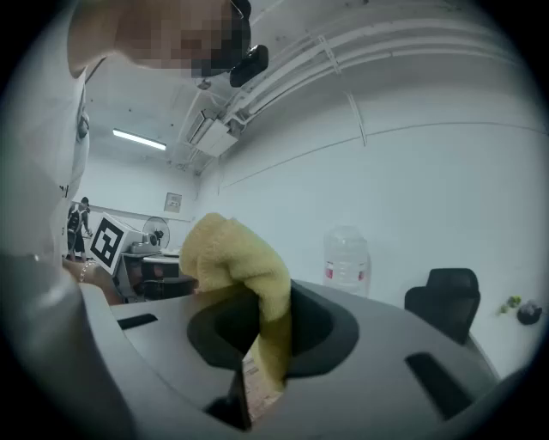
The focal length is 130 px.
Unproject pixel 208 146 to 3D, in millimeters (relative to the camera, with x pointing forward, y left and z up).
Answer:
(2005, 1239, 1279)

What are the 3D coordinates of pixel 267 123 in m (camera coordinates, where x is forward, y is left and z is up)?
(1.703, 0.148, 1.419)

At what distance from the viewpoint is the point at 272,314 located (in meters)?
0.080

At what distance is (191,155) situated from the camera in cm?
262.5

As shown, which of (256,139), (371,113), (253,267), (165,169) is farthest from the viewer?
(165,169)

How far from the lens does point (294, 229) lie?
1.175 m

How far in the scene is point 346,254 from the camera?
63.3cm

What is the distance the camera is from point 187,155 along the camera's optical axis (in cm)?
265.7

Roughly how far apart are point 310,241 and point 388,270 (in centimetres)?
61.2

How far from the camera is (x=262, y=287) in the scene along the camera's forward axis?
80 mm

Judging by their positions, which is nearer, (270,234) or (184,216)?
(270,234)

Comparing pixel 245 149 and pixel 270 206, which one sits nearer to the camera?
pixel 270 206

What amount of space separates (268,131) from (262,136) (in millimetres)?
123

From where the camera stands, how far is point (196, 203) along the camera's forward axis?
3.418m

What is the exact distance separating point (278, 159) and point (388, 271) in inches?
58.08

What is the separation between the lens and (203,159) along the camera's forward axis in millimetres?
2859

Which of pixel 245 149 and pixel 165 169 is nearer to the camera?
pixel 245 149

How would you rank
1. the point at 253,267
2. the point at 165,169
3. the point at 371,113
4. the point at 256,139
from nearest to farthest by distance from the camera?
the point at 253,267 → the point at 371,113 → the point at 256,139 → the point at 165,169

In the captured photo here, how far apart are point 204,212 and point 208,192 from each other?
1.560 feet

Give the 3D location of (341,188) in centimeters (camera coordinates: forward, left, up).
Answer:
(93.7, -50.2, 22.6)

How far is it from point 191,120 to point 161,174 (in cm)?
197.3

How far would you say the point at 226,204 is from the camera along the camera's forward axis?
212.3cm

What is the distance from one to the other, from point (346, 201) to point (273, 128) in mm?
1424
